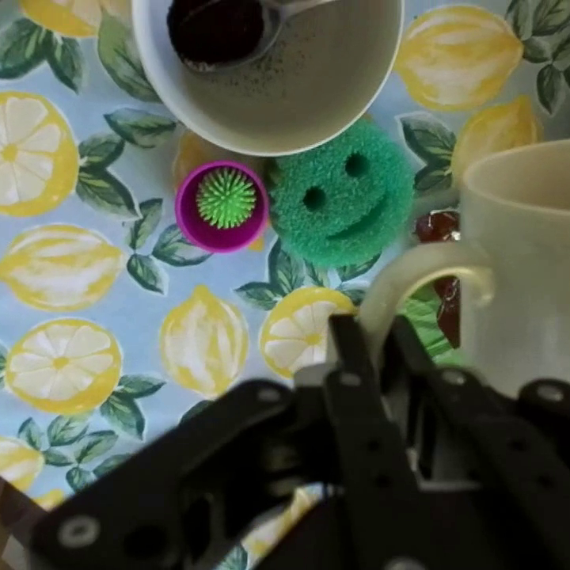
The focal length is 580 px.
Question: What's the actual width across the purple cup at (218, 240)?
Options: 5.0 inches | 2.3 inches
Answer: 2.3 inches

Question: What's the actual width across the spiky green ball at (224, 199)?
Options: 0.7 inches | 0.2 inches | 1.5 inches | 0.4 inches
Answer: 1.5 inches

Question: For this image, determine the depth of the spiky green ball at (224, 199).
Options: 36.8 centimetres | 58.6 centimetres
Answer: 36.8 centimetres

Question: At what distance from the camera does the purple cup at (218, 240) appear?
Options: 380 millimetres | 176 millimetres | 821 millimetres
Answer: 380 millimetres

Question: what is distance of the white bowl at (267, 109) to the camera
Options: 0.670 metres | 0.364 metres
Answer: 0.364 metres

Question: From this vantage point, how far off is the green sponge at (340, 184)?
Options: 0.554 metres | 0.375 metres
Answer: 0.375 metres

